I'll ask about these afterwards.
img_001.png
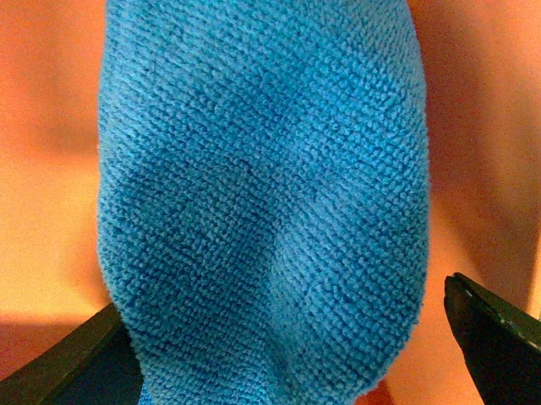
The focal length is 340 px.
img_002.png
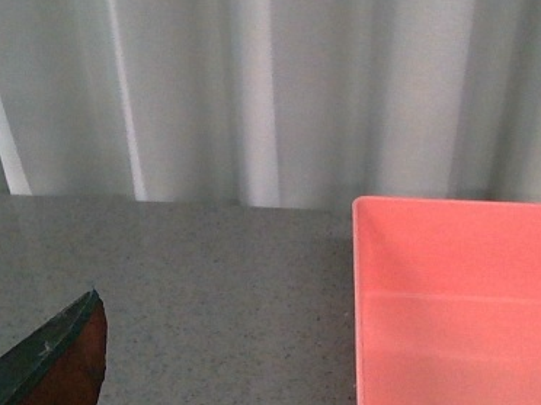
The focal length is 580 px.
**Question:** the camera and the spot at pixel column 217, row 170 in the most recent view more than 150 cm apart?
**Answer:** nope

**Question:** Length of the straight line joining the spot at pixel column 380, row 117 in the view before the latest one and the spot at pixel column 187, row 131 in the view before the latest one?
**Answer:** ~4.1 cm

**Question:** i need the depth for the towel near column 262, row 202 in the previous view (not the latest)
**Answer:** It's roughly 7.9 cm from the lens.

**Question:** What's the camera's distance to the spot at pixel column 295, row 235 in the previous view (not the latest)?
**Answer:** Approximately 7.6 cm.

